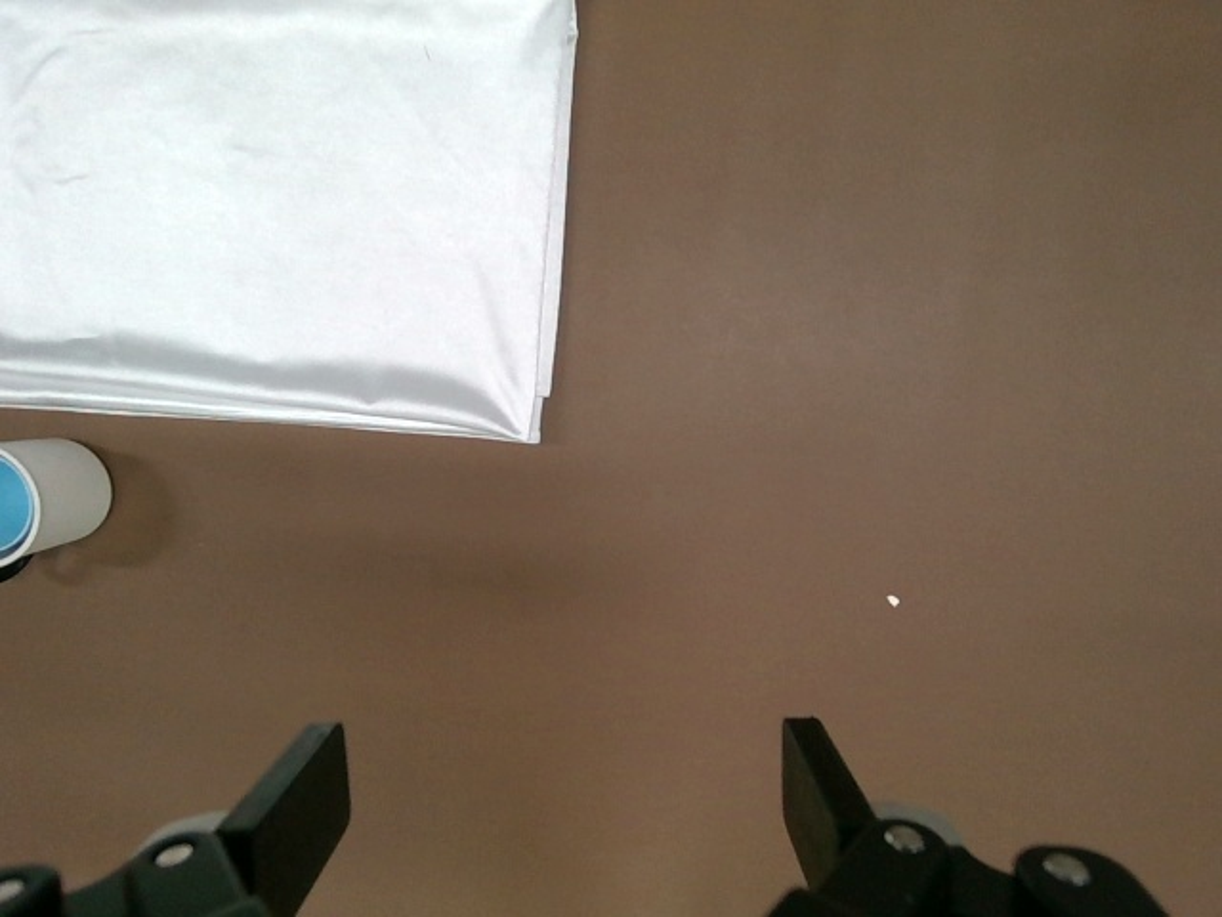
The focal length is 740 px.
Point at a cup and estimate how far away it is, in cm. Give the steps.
Location: (58, 491)
Opposite edges: (56, 440), (56, 545)
Apparent span = 545 - 440 = 105 px
Actual span ≈ 8.5 cm
Distance = focal length × actual span / apparent span = 740 × 8.5 / 105 = 59.9 cm
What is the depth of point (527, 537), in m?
0.611
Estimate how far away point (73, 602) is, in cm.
63.1
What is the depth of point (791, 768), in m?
0.140
